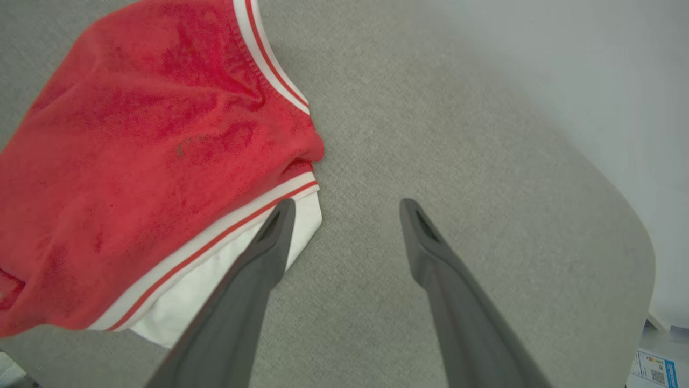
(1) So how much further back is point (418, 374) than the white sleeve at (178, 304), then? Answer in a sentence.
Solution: Point (418, 374) is more remote from the camera than the white sleeve at (178, 304) by 5.5 cm.
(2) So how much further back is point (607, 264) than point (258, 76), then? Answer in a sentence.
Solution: Point (607, 264) is more remote from the camera than point (258, 76) by 9.3 cm.
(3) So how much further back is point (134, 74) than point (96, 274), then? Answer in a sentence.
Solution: Point (134, 74) is more remote from the camera than point (96, 274) by 2.2 cm.
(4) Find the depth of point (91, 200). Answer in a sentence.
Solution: The distance between the lens and point (91, 200) is 14.7 cm.
